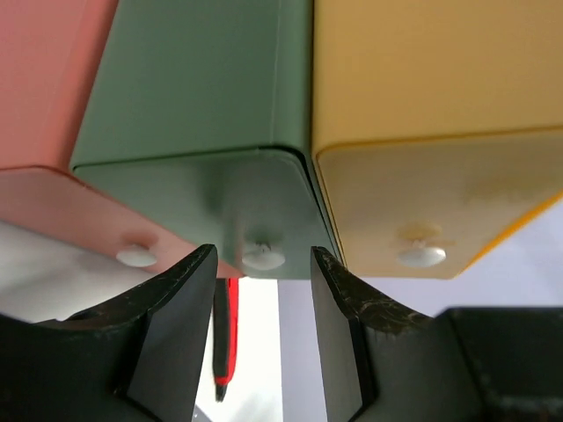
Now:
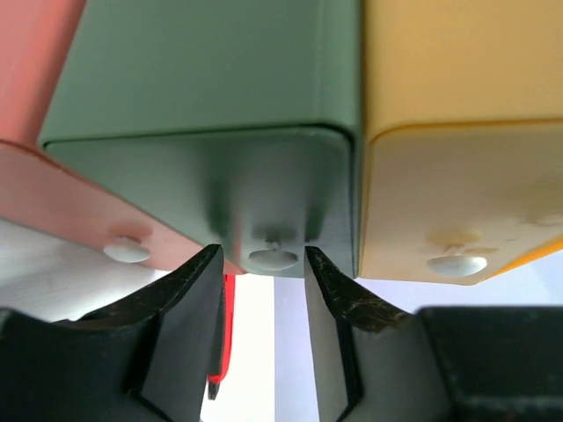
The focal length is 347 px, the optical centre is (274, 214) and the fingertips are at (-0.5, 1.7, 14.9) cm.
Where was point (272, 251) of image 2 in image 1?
[262, 252]
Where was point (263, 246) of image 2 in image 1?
[253, 247]
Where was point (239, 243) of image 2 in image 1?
[238, 248]
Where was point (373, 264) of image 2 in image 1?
[356, 261]
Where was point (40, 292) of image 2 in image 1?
[61, 296]
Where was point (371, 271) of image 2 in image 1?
[357, 268]
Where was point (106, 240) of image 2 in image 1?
[118, 247]
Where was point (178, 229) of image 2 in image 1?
[182, 236]
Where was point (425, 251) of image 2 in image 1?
[395, 246]
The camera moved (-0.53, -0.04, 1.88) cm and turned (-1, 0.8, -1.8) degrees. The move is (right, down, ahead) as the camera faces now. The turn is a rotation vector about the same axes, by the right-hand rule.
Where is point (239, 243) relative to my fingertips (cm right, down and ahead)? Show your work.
Match in image 1: (238, 248)
Lens distortion: small
With the camera's turn undone = (238, 248) rotated by (1, -0.8, 1.8) degrees = (232, 241)
Shift in x = 232 - 239 = -7 px, too small to triangulate
Depth by eye ≈ 14.5 cm
Right of the camera = (x - centre x) × depth / focal length = (239 - 274) × 14.5 / 347 = -1.5 cm
Down from the camera = (y - centre y) × depth / focal length = (243 - 214) × 14.5 / 347 = 1.2 cm
Offset = (right, down, depth) - fingertips = (-1.5, 1.2, 14.5) - (-0.5, 1.7, 14.9) = (-1.0, -0.5, -0.4) cm
Between the fingers? yes
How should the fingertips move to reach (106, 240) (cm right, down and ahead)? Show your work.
Match in image 1: (118, 247)
Lens distortion: small
With the camera's turn undone = (118, 247) rotated by (1, -0.8, 1.8) degrees = (111, 236)
Shift in x = 111 - 106 = 5 px, too small to triangulate
Depth by eye ≈ 17.3 cm
Right of the camera = (x - centre x) × depth / focal length = (106 - 274) × 17.3 / 347 = -8.4 cm
Down from the camera = (y - centre y) × depth / focal length = (240 - 214) × 17.3 / 347 = 1.3 cm
Offset = (right, down, depth) - fingertips = (-8.4, 1.3, 17.3) - (-0.5, 1.7, 14.9) = (-7.9, -0.4, 2.4) cm
Between the fingers? no
